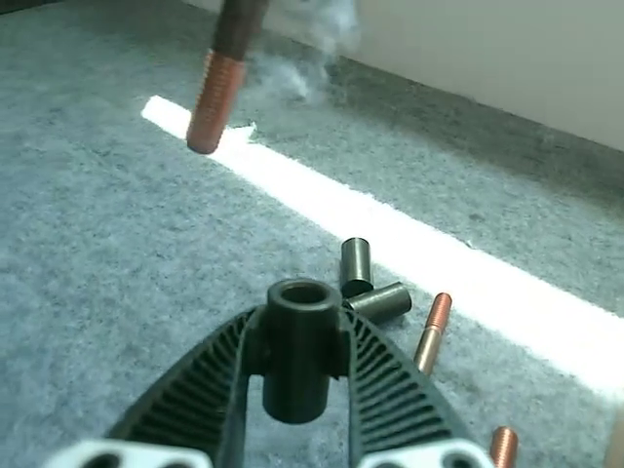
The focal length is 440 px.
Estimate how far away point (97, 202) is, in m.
0.29
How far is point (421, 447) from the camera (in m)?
0.08
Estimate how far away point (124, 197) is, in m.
0.29
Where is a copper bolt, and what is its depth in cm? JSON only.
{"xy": [503, 448], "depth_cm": 18.5}
